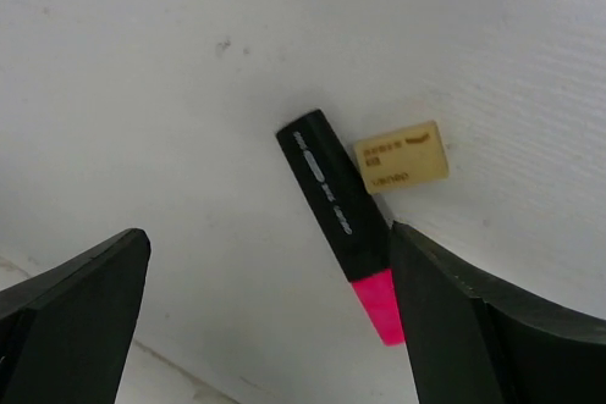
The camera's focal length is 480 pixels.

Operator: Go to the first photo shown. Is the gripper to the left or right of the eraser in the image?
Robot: left
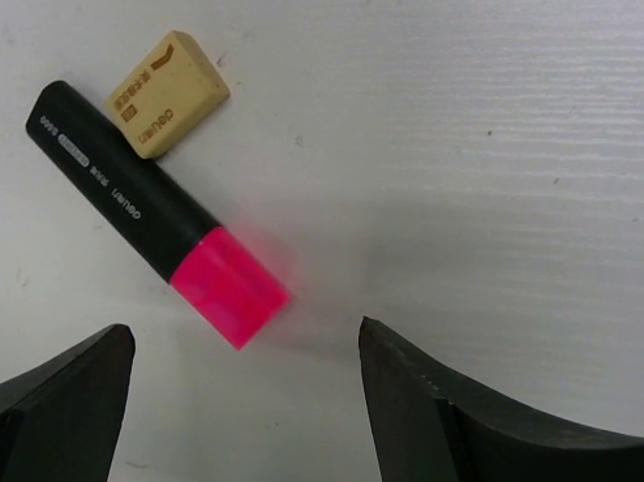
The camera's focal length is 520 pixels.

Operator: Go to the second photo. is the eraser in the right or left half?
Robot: left
